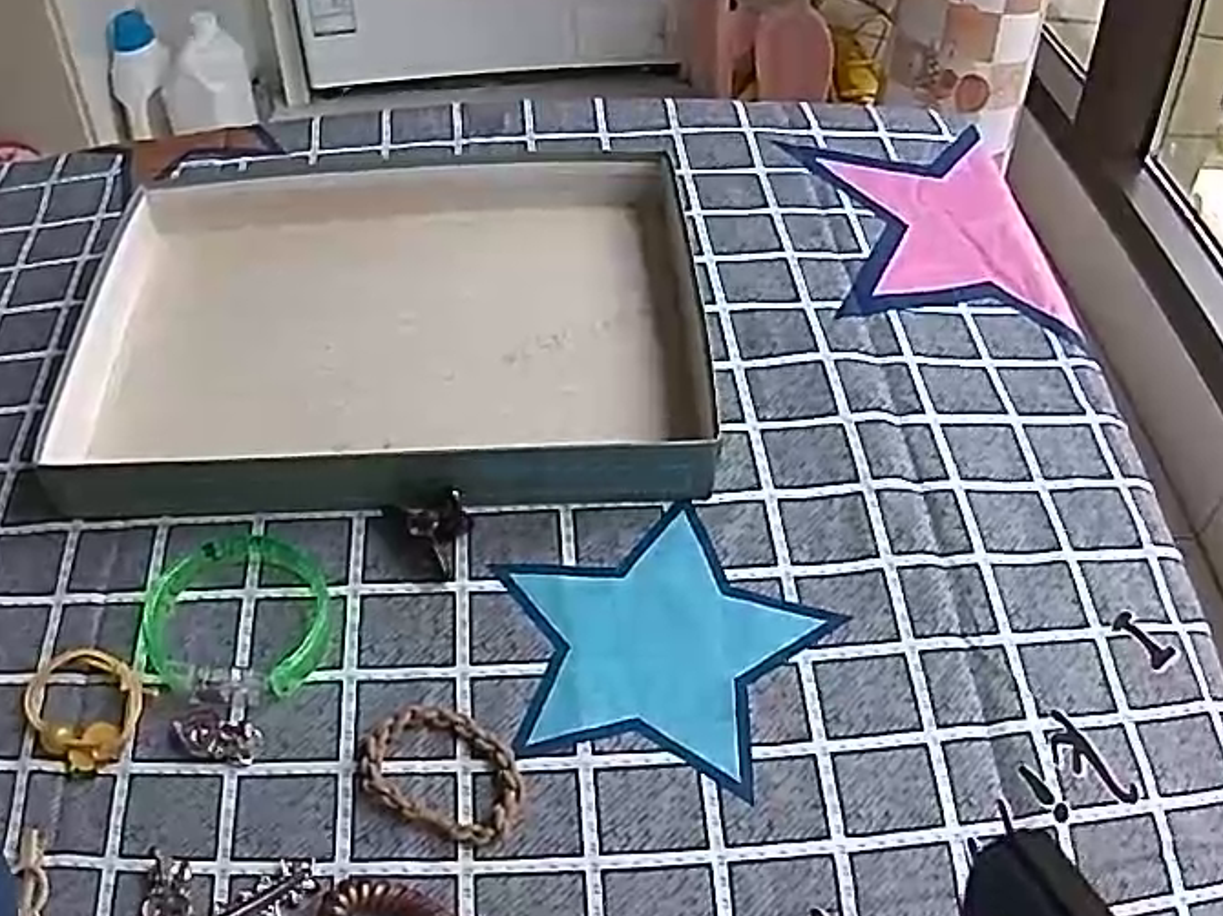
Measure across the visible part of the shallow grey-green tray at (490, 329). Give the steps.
Physical size ≈ 30.2 cm
Opposite edges: (71, 345), (704, 323)
Size in pixels = √((704 - 71)² + (345 - 323)²) = 633 px
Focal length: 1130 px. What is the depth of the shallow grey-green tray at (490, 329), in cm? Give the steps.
Distance = focal length × physical size / size in pixels = 1130 × 30.2 / 633 = 53.9 cm
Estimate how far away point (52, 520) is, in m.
0.477
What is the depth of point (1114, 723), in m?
0.377
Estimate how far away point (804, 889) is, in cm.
35.4
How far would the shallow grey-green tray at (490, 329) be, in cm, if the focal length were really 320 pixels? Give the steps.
Distance = focal length × physical size / size in pixels = 320 × 30.2 / 633 = 15.3 cm
